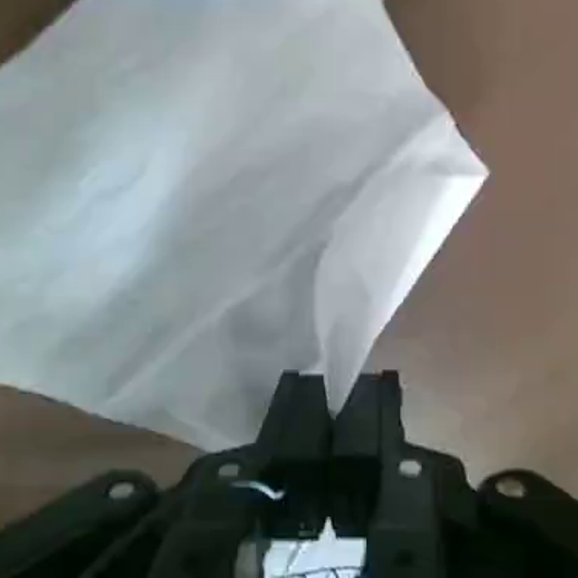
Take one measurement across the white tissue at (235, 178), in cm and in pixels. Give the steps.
Actual size: about 13.6 cm
Opposite edges: (0, 382), (398, 38)
Size in pixels = sqrt((398 - 0)^2 + (382 - 38)^2) = 526 px
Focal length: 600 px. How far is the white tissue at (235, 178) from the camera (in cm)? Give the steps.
Distance = focal length * actual size / size in pixels = 600 * 13.6 / 526 = 15.5 cm
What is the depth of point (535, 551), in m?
0.088
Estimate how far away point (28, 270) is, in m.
0.143
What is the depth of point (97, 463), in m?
0.182
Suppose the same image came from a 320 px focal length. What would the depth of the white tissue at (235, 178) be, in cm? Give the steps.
Distance = focal length * actual size / size in pixels = 320 * 13.6 / 526 = 8.3 cm
